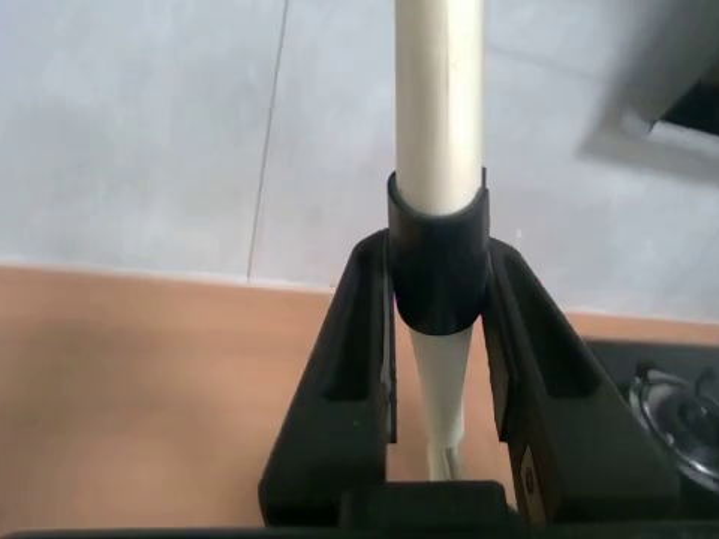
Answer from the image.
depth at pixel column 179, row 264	73 centimeters
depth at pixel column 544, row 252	78 centimeters
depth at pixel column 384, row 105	61 centimeters
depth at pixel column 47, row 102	56 centimeters
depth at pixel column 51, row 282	63 centimeters
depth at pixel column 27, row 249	67 centimeters
